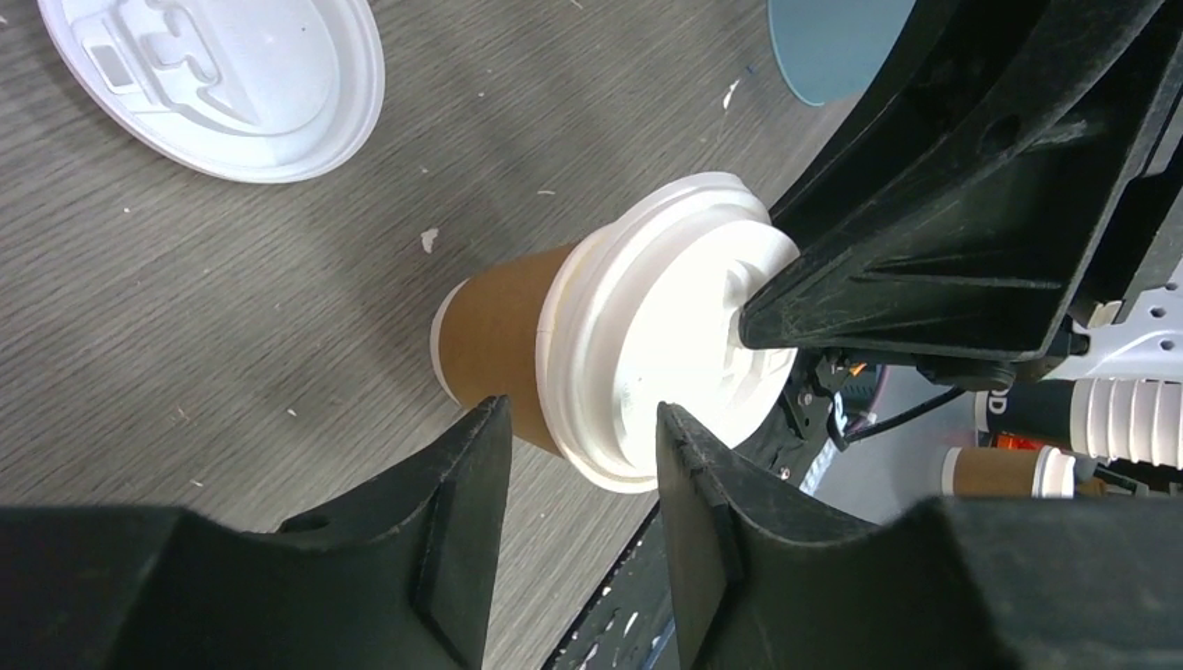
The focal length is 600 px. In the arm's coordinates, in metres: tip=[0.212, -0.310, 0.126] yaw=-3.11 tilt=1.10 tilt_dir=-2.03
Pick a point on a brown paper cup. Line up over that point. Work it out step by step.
Brown paper cup: at (486, 341)
Where the gripper would land: (548, 407)
Error right in the picture: about 0.012 m, after correcting for the viewing angle (in raw pixels, the point is left of the landing spot)
Error up in the picture: about 0.019 m
Picture right, in the arm's axes = (cos(yaw), sin(yaw)) = (cos(-3.11), sin(-3.11)) = (-1.000, -0.032)
Picture up, in the arm's axes = (-sin(yaw), cos(yaw)) = (0.032, -1.000)
Move = error right * picture right + error up * picture up = 0.012 * (-1.000, -0.032) + 0.019 * (0.032, -1.000) = (-0.011, -0.019) m
Goal = tip + move = (0.212, -0.310) + (-0.011, -0.019) = (0.201, -0.329) m
Distance to move = sqrt((-0.011)^2 + (-0.019)^2) = 0.022 m
Lined up before moving (within 0.02 m)? 0.022 >= 0.02, so no
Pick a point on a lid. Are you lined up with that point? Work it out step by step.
Lid: at (240, 83)
Where the gripper would land: (548, 407)
Error right in the picture: about -0.056 m
Error up in the picture: about 0.100 m
Picture right, in the arm's axes = (cos(yaw), sin(yaw)) = (cos(-3.11), sin(-3.11)) = (-1.000, -0.032)
Picture up, in the arm's axes = (-sin(yaw), cos(yaw)) = (0.032, -1.000)
Move = error right * picture right + error up * picture up = -0.056 * (-1.000, -0.032) + 0.100 * (0.032, -1.000) = (0.059, -0.098) m
Goal = tip + move = (0.212, -0.310) + (0.059, -0.098) = (0.271, -0.408) m
Distance to move = sqrt(0.059^2 + (-0.098)^2) = 0.114 m
Lined up (within 0.02 m)? 0.114 >= 0.02, so no
